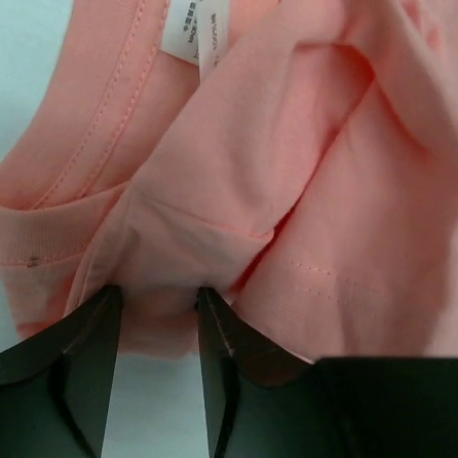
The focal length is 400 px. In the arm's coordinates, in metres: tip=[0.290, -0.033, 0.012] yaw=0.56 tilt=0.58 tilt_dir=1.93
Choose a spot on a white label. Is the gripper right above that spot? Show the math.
White label: at (181, 30)
Where the gripper would land: (157, 295)
Offset right in the image ≈ 0.009 m
Offset up in the image ≈ 0.089 m
Image right, in the arm's axes = (cos(yaw), sin(yaw)) = (cos(0.56), sin(0.56)) = (0.847, 0.531)
Image up, in the arm's axes = (-sin(yaw), cos(yaw)) = (-0.531, 0.847)
Move = offset right × image right + offset up × image up = 0.009 × (0.847, 0.531) + 0.089 × (-0.531, 0.847) = (-0.040, 0.080) m
Target = tip + move = (0.290, -0.033) + (-0.040, 0.080) = (0.250, 0.047) m
Length of the move = √((-0.040)² + 0.080²) = 0.089 m
Lined up (within 0.02 m)? 0.089 ≥ 0.02, so no
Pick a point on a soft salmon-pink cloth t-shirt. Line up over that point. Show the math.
Soft salmon-pink cloth t-shirt: at (321, 182)
Where the gripper would land: (157, 295)
Offset right in the image ≈ 0.059 m
Offset up in the image ≈ 0.041 m
Image right, in the arm's axes = (cos(yaw), sin(yaw)) = (cos(0.56), sin(0.56)) = (0.847, 0.531)
Image up, in the arm's axes = (-sin(yaw), cos(yaw)) = (-0.531, 0.847)
Move = offset right × image right + offset up × image up = 0.059 × (0.847, 0.531) + 0.041 × (-0.531, 0.847) = (0.028, 0.066) m
Target = tip + move = (0.290, -0.033) + (0.028, 0.066) = (0.318, 0.033) m
Length of the move = √(0.028² + 0.066²) = 0.072 m
Lined up before the move (within 0.02 m)? 0.072 ≥ 0.02, so no
